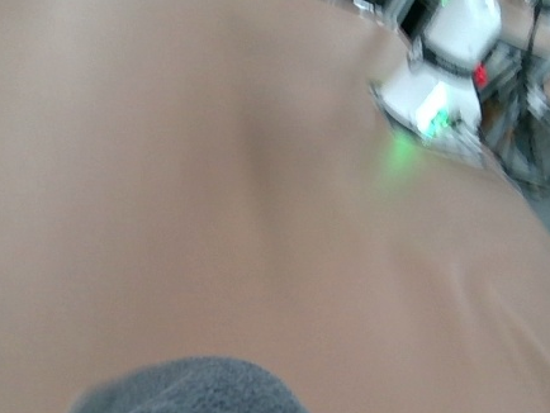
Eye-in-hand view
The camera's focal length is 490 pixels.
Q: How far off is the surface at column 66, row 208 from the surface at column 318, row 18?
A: About 0.908 meters, straight-line.
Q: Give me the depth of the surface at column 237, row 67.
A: 0.833 meters, roughly.
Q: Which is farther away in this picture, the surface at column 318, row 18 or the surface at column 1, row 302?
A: The surface at column 318, row 18 is deeper.
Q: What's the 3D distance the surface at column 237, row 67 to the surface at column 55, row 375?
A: ~0.610 meters
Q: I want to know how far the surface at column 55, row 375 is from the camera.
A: Maybe 0.347 meters.
